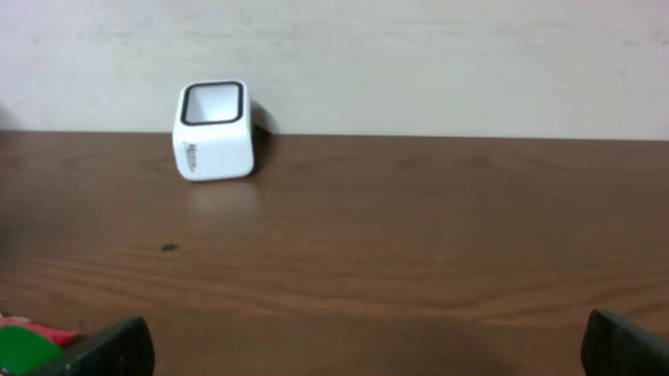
From where the picture was taken, point (38, 246) is about 16.6 inches away.
Measured from the camera, point (70, 371) is 2.9 inches away.
From the viewpoint of this photo, point (50, 333) is 10.6 inches away.
The camera's distance to point (63, 312) comes out to 13.5 inches.
From where the picture was taken, point (622, 221) is about 15.8 inches away.
